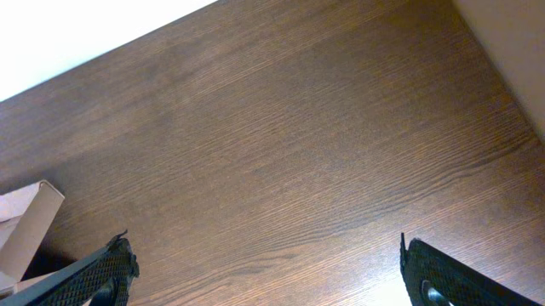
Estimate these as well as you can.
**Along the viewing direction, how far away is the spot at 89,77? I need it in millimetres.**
The spot at 89,77 sits about 460 mm away.

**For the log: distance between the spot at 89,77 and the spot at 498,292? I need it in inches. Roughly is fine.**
Roughly 22 in.

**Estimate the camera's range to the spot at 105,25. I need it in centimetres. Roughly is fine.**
42 cm from the camera.

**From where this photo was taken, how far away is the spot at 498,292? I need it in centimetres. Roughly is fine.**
Approximately 6 cm.

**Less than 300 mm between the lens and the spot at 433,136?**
nope

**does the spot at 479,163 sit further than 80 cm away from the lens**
nope

